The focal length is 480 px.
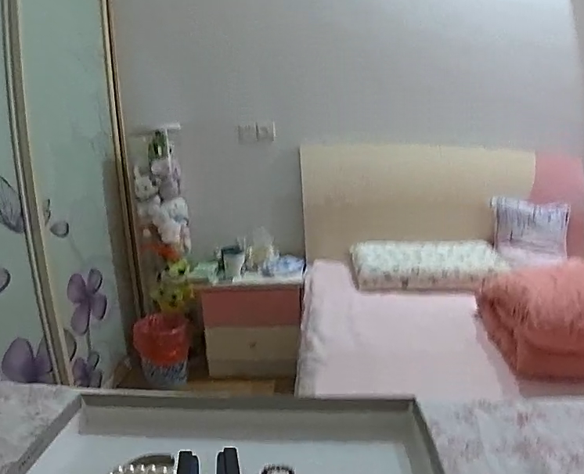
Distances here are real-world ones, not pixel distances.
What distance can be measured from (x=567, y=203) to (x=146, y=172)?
6.843ft

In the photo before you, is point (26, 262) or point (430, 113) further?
point (430, 113)

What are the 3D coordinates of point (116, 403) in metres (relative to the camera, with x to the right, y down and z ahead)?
(-0.170, 0.159, 0.427)

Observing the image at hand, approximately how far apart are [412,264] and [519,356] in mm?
783

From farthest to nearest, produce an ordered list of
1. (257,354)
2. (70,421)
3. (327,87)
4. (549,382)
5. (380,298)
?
(327,87) → (257,354) → (380,298) → (549,382) → (70,421)

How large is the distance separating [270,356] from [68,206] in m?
1.084

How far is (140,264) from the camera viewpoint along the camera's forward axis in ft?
7.710

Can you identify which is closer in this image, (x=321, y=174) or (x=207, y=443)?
(x=207, y=443)

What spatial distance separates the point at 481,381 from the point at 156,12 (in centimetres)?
221.3

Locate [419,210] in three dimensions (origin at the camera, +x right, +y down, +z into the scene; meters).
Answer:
(0.613, -0.146, 2.270)

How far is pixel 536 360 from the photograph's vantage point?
1141 millimetres

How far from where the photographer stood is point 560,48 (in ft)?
7.121

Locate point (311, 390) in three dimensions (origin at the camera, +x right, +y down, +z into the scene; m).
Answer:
(0.054, 0.373, 1.146)

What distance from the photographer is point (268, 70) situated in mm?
2285

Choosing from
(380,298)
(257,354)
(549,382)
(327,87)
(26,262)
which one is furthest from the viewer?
(327,87)

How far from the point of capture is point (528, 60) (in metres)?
2.195

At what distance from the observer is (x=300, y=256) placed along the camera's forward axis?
2.384 meters

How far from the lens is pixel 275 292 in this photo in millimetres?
2060

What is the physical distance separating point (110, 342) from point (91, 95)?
1.177 m

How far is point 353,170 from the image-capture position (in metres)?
2.277

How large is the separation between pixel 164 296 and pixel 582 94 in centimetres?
245.0

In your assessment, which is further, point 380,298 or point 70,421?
point 380,298

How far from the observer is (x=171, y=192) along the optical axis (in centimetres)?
220.8
